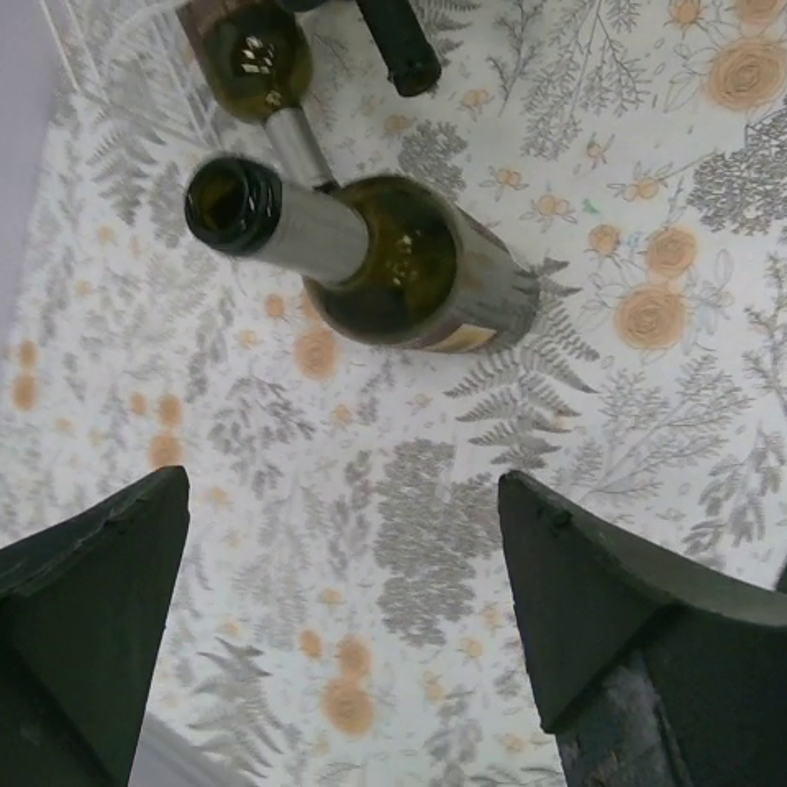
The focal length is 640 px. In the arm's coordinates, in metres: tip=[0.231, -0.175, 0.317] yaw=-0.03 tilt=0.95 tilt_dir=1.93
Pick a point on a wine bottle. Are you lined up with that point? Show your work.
Wine bottle: at (253, 53)
Spot straight below the gripper: (562, 424)
Gap right in the image ≈ -0.177 m
Gap up in the image ≈ 0.236 m
Image right, in the arm's axes = (cos(yaw), sin(yaw)) = (cos(-0.03), sin(-0.03)) = (1.000, -0.030)
Image up, in the arm's axes = (-sin(yaw), cos(yaw)) = (0.030, 1.000)
Move = gap right · image right + gap up · image up = -0.177 · (1.000, -0.030) + 0.236 · (0.030, 1.000) = (-0.170, 0.241) m
New position = tip + move = (0.231, -0.175) + (-0.170, 0.241) = (0.061, 0.066) m
Length of the move = √((-0.170)² + 0.241²) = 0.295 m
Lined up (within 0.02 m)? 0.295 ≥ 0.02, so no
